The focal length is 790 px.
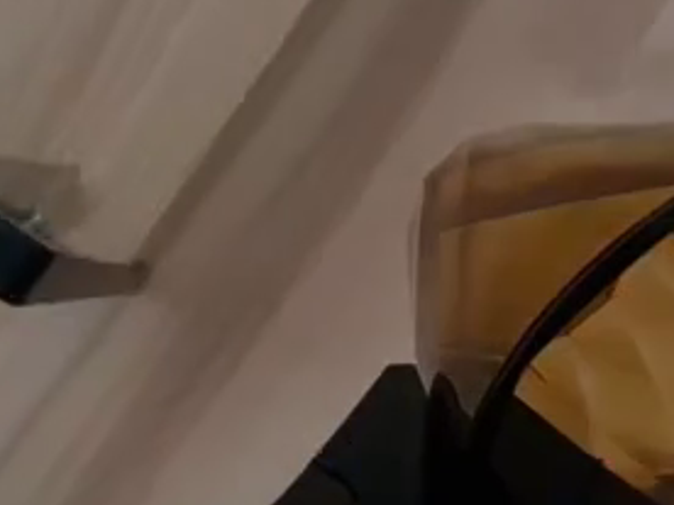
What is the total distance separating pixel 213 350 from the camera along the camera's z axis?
0.306 meters

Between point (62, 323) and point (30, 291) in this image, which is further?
point (62, 323)

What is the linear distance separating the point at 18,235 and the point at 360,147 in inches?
8.04

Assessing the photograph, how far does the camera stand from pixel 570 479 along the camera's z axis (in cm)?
7.0

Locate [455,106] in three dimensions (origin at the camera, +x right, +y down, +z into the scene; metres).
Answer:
(0.049, -0.060, 0.325)

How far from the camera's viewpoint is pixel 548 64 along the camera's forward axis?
331mm

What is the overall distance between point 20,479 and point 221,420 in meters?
0.076

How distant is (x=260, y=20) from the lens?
271 millimetres

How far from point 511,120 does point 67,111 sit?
0.174m

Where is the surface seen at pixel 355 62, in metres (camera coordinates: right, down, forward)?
(0.008, -0.076, 0.320)

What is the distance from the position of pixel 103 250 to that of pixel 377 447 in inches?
7.85

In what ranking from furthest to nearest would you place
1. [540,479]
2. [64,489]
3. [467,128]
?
1. [467,128]
2. [64,489]
3. [540,479]

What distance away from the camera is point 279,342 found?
12.20 inches

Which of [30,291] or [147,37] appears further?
[147,37]

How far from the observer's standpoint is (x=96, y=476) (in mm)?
298

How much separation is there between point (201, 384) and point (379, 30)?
158 mm

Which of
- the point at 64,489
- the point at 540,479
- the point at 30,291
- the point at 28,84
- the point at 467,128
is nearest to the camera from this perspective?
the point at 540,479

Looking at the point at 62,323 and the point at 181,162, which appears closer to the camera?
the point at 181,162

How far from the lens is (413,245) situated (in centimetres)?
32.0

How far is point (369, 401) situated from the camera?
0.092m

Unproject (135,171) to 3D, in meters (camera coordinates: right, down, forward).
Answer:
(-0.066, -0.026, 0.263)

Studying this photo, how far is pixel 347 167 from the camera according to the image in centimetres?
31.7

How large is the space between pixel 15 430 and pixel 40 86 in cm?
12.7
